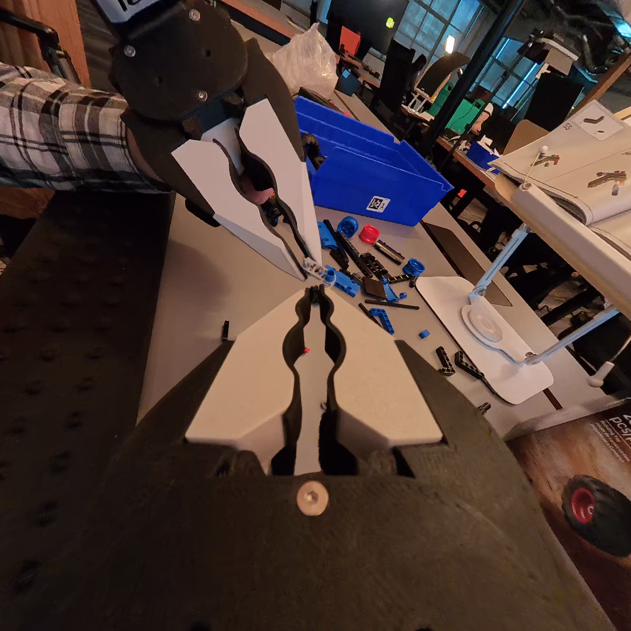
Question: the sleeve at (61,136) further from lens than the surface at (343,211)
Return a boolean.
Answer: false

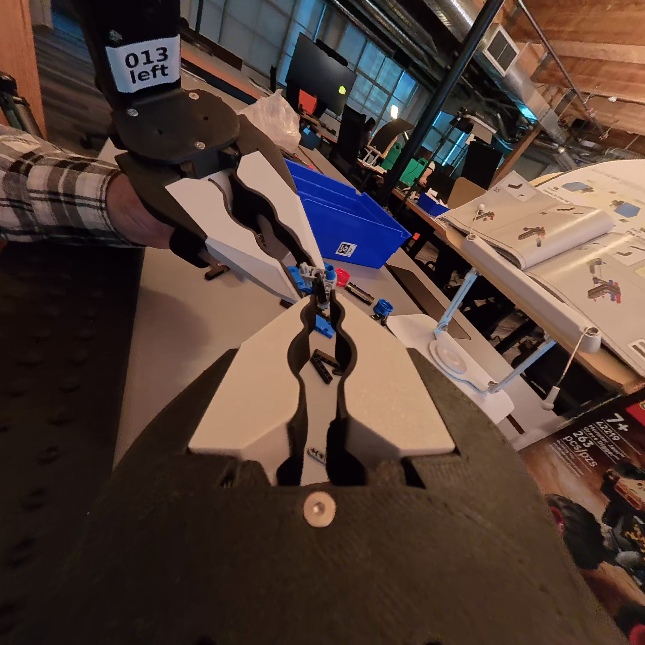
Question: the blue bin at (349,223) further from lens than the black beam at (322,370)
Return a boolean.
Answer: true

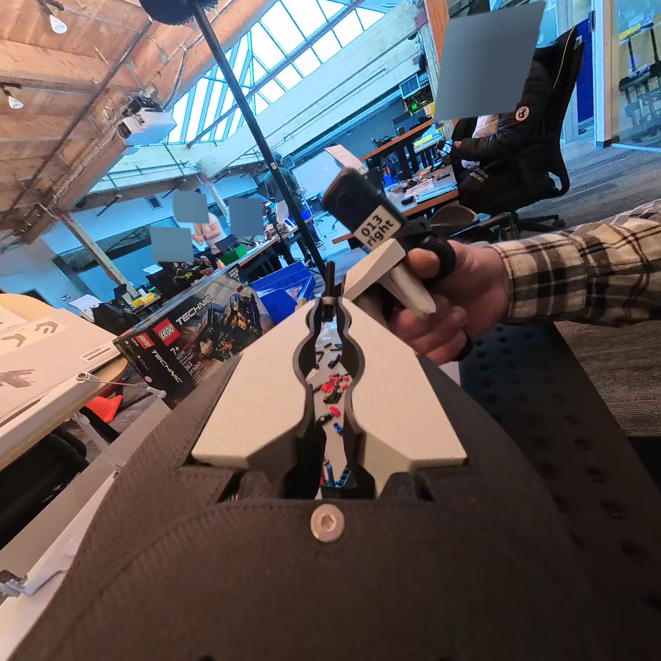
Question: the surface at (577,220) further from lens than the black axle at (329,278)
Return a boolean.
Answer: true

